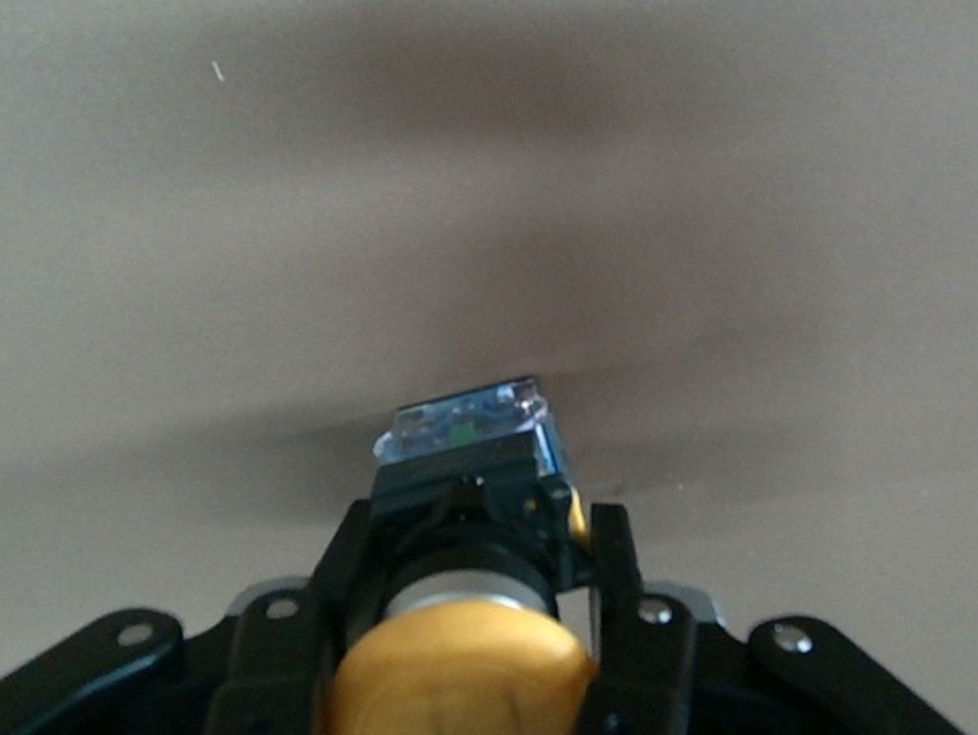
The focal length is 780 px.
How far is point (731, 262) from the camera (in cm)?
16.4
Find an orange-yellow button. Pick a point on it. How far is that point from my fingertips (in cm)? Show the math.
Where the fingertips would meet: at (493, 550), depth ~ 16.4 cm
Orange-yellow button: at (463, 675), depth ~ 9.9 cm
Ahead = object depth - fingertip depth = 9.9 - 16.4 = -6.5 cm
Right of the fingertips ~ 0.1 cm
Down from the fingertips ~ -0.8 cm
Total distance = sqrt(ahead**2 + right**2 + down**2) = sqrt((-6.5)**2 + 0.1**2 + (-0.8)**2) = 6.5 cm
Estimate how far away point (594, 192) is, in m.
0.159
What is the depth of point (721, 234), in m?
0.162
